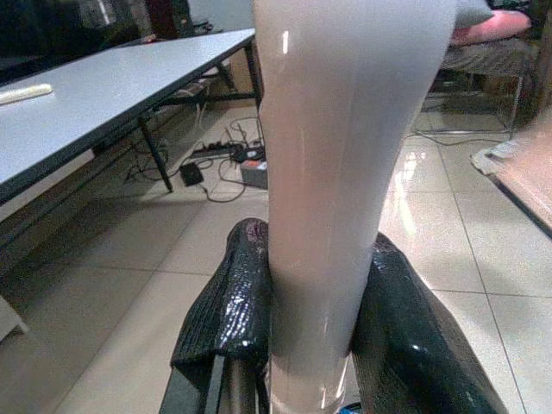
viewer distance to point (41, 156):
45.5cm
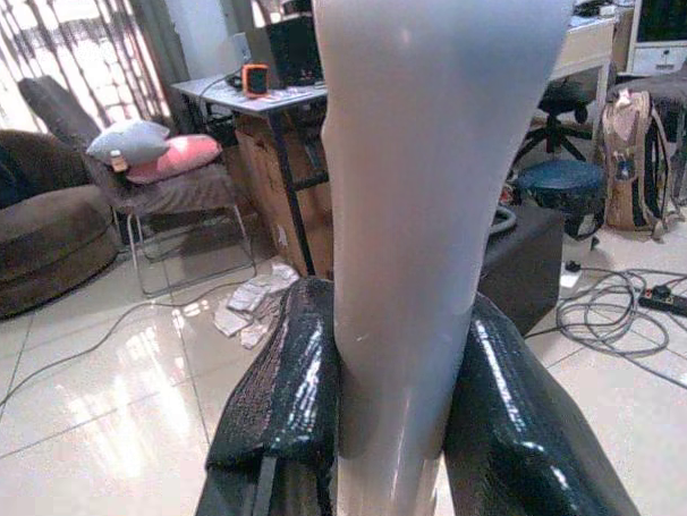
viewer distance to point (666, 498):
78.2cm
